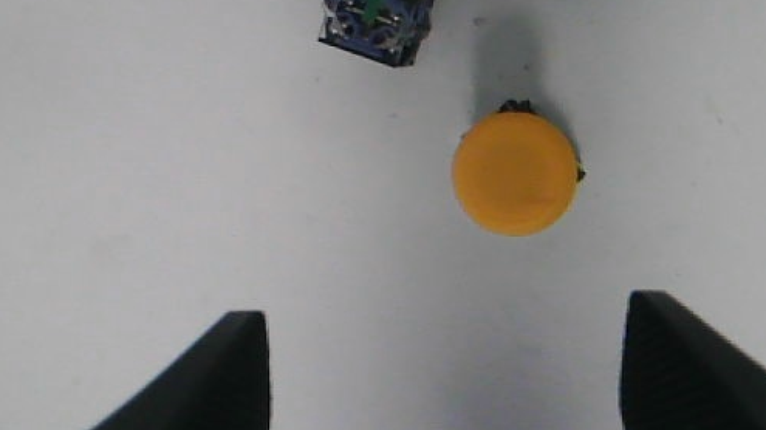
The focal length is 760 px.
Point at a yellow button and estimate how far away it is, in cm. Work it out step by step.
Location: (514, 163)
Opposite edges: (471, 130), (559, 217)
Span in the image = √((559 − 471)² + (217 − 130)²) = 124 px
Real span ≈ 3.8 cm
Depth = focal length × real span ÷ span in the image = 760 × 3.8 ÷ 124 = 23.3 cm
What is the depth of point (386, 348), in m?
0.32
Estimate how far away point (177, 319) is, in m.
0.33
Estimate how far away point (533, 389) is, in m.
0.31
